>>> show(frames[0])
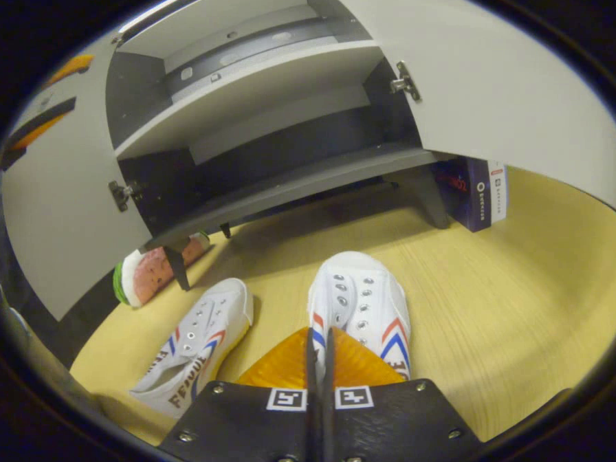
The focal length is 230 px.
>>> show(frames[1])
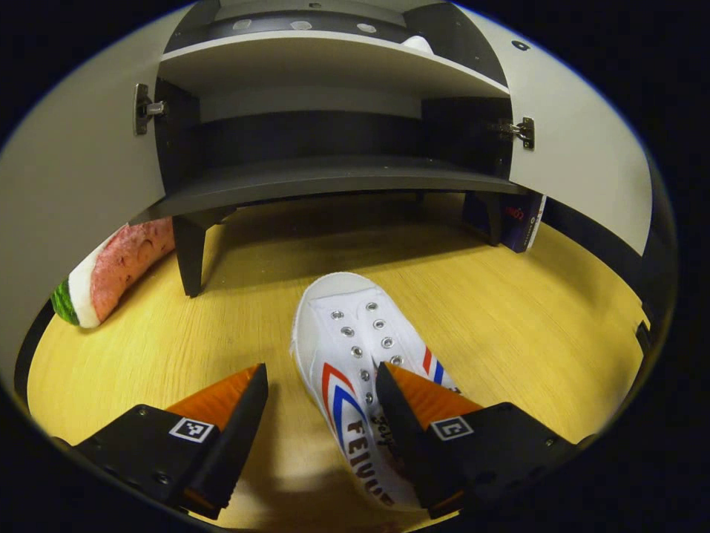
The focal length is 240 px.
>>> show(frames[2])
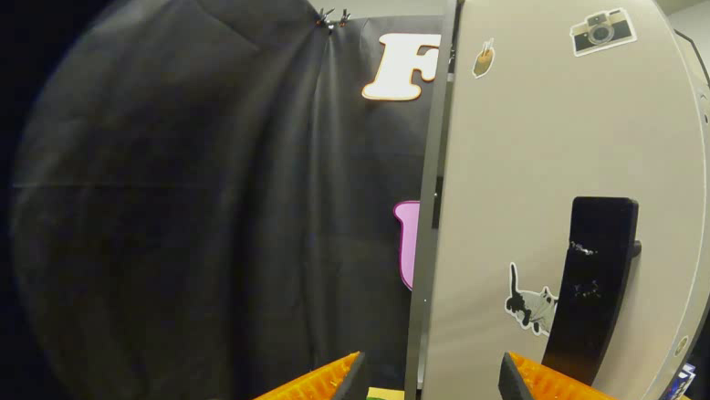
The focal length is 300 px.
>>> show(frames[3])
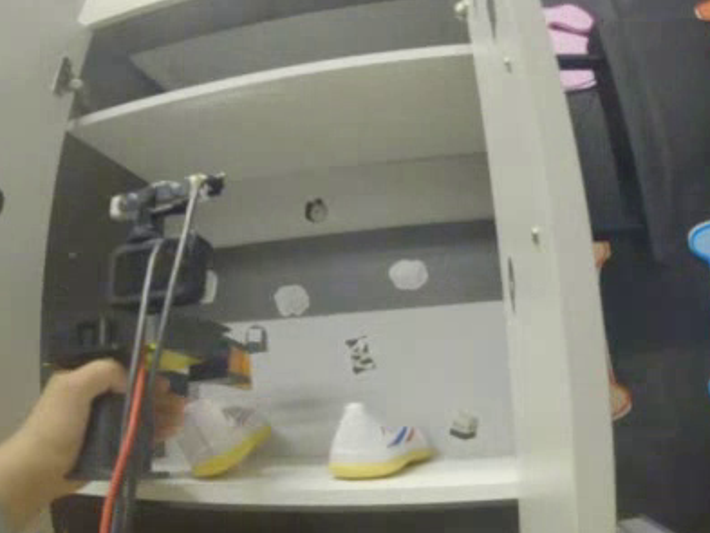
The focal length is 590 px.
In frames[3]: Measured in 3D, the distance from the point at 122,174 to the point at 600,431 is 0.746 metres.
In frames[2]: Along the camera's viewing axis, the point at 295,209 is 0.737 metres out.
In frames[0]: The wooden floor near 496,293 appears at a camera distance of 0.173 metres.
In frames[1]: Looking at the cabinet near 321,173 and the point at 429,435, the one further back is the cabinet near 321,173.
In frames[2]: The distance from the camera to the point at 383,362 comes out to 0.763 metres.
